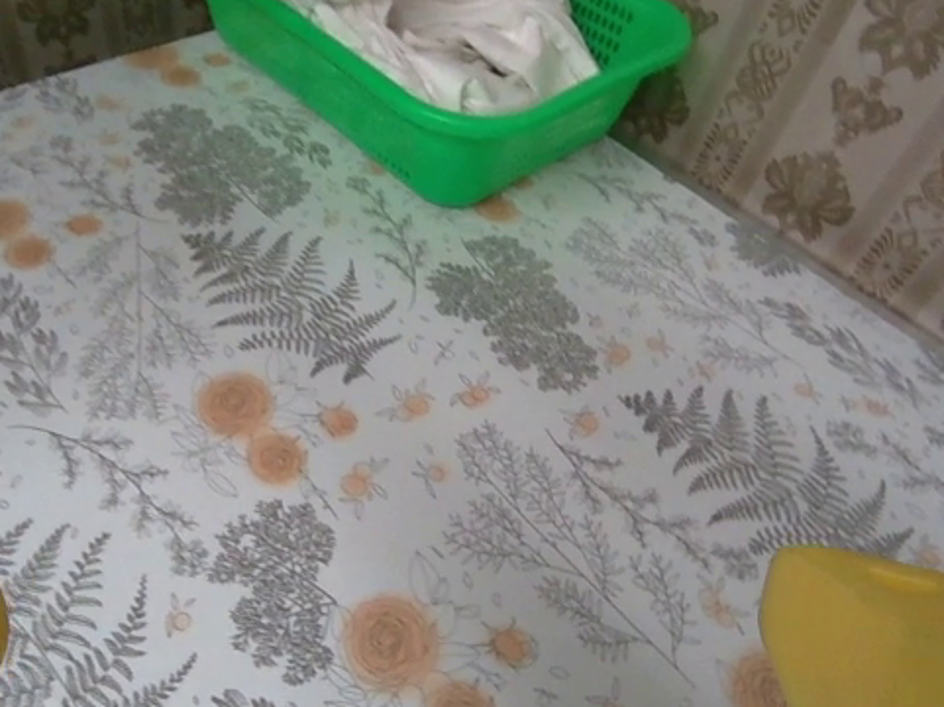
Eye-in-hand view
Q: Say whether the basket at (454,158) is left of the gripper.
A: no
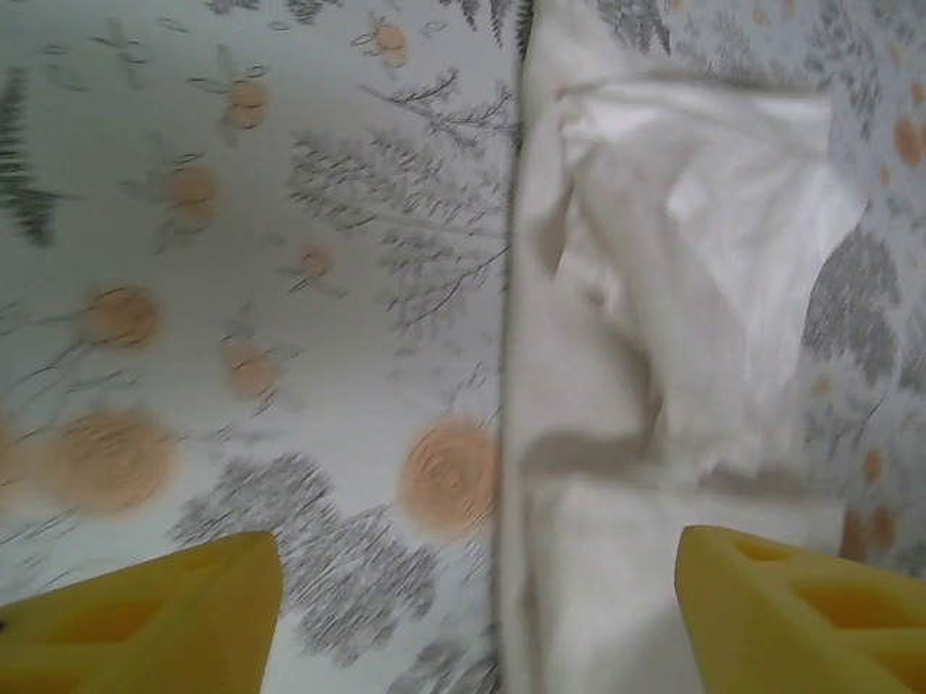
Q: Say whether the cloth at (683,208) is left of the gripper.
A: no
